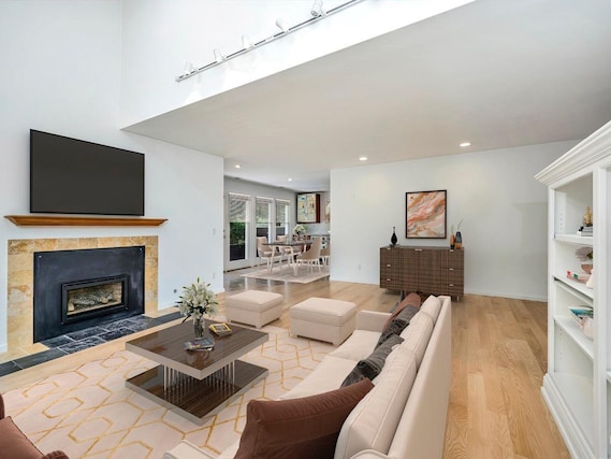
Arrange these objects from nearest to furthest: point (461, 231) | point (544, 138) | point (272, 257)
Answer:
point (544, 138) → point (461, 231) → point (272, 257)

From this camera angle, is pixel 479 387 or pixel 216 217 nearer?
pixel 479 387

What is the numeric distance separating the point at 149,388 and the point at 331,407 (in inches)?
74.7

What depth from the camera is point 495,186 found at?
190 inches

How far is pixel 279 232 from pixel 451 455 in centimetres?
885

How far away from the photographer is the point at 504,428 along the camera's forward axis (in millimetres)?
1755

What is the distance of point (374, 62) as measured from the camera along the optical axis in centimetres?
224

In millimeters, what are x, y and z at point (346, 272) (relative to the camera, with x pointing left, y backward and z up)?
(-930, -6312, -974)

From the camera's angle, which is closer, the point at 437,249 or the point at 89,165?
the point at 89,165

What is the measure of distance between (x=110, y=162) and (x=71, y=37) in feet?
4.76

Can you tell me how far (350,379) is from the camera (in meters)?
1.19

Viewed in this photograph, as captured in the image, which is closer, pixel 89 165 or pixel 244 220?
pixel 89 165

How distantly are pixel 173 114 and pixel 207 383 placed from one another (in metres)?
2.93

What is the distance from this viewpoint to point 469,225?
199 inches

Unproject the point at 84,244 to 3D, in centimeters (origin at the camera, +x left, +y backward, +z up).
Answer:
(276, -352, -19)

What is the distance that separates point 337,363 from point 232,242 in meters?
6.89

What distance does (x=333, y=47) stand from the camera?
6.82 ft

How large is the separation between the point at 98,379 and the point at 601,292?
3.44 meters

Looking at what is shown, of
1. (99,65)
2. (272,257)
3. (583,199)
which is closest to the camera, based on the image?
(583,199)

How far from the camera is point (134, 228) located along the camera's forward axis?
4033 mm

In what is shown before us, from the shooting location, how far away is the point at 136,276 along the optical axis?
13.3 ft

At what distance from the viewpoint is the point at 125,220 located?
3816 mm

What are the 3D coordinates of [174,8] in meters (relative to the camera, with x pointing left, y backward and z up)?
(1.51, -3.24, 2.56)
